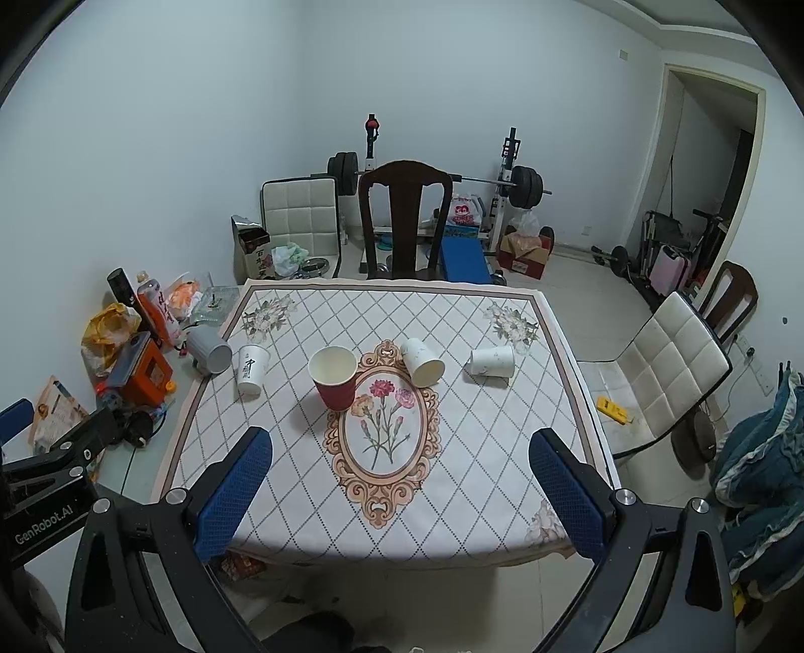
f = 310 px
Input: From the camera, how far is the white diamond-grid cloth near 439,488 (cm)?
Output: 47.9 cm
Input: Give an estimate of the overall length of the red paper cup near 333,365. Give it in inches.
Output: 4.5 in
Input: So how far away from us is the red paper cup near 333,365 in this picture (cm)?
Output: 53.3 cm
